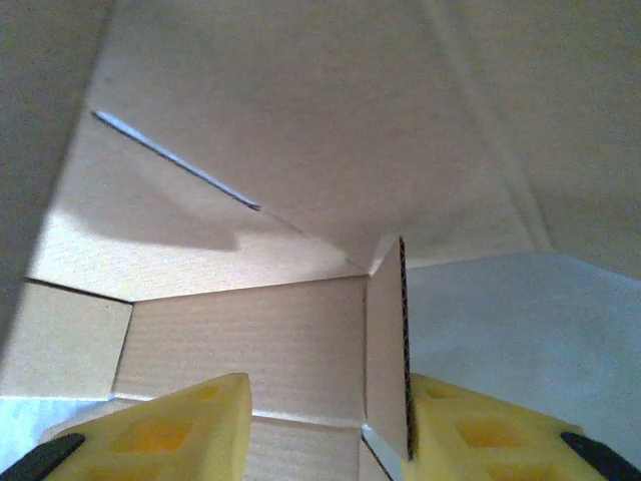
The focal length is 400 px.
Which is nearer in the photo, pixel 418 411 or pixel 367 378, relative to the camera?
pixel 418 411

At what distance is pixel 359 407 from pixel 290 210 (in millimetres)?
69

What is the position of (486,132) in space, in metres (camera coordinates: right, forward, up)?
(0.026, 0.062, 0.018)

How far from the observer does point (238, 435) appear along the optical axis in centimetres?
8.2

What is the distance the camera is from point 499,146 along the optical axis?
6.5 centimetres

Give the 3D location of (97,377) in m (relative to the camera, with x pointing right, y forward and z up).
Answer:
(-0.108, 0.189, -0.064)

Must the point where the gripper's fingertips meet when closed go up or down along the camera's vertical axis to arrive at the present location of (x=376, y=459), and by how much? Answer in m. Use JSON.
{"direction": "down", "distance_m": 0.028}

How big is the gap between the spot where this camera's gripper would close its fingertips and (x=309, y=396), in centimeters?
4.5

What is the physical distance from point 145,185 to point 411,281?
0.270ft

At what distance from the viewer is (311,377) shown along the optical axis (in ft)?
0.448

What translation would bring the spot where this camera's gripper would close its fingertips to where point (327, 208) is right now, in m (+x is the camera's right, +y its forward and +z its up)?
(0.001, 0.001, 0.044)

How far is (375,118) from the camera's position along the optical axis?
0.203 feet

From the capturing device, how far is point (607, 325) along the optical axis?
0.095m

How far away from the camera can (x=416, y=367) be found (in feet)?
0.389

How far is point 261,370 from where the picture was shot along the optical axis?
0.488 ft

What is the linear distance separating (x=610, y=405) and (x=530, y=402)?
1.7cm

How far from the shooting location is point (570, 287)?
0.101m

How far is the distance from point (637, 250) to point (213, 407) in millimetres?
100

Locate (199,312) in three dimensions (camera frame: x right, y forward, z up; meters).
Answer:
(-0.054, 0.177, -0.030)

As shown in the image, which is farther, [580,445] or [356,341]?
[356,341]

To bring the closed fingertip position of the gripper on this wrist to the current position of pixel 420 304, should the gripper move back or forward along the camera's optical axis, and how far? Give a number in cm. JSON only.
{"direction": "forward", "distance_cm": 3.0}

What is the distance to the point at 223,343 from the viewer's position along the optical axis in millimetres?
163

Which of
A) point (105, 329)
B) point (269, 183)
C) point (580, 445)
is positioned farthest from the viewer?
point (105, 329)

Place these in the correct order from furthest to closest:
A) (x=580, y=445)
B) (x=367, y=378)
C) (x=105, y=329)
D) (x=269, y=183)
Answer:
(x=105, y=329) → (x=367, y=378) → (x=269, y=183) → (x=580, y=445)

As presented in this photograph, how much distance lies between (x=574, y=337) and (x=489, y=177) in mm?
53

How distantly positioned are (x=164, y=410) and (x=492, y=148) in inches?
2.93

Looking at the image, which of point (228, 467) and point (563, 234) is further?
point (563, 234)
